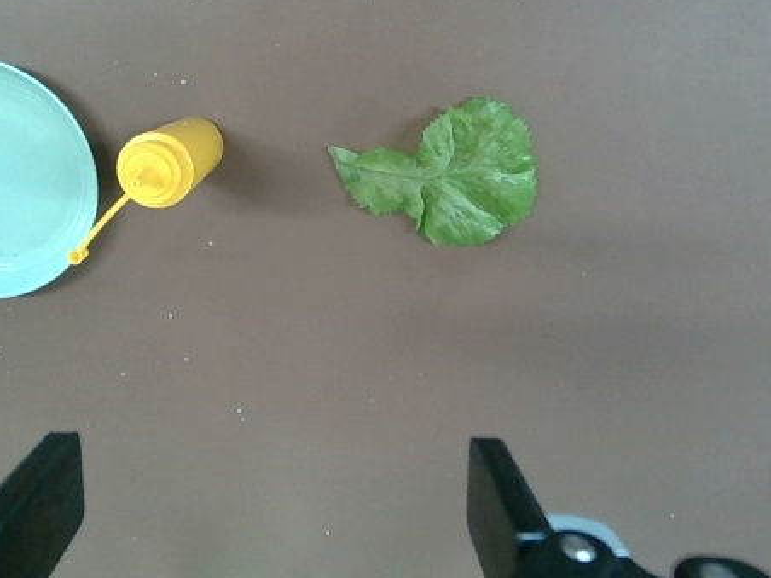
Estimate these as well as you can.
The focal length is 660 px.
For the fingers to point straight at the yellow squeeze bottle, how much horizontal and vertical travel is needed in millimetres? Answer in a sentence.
Slide 84 mm to the left and 62 mm up.
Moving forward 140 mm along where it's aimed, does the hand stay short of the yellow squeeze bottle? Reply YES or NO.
YES
